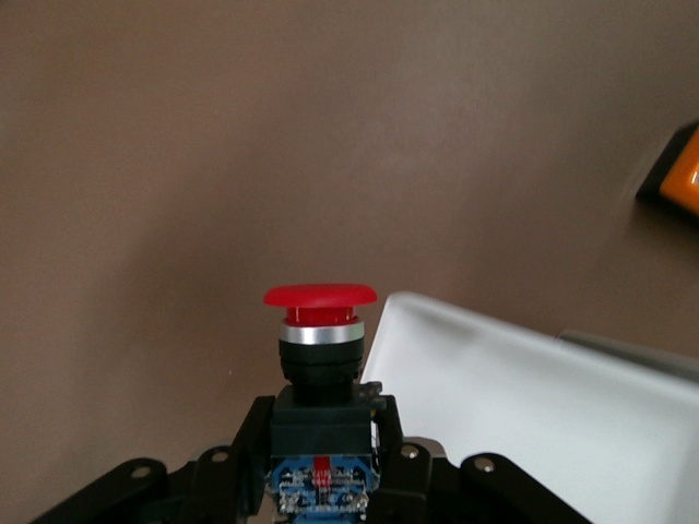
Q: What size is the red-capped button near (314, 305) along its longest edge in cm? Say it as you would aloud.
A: three centimetres
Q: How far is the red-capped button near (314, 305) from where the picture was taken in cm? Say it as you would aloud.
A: fourteen centimetres
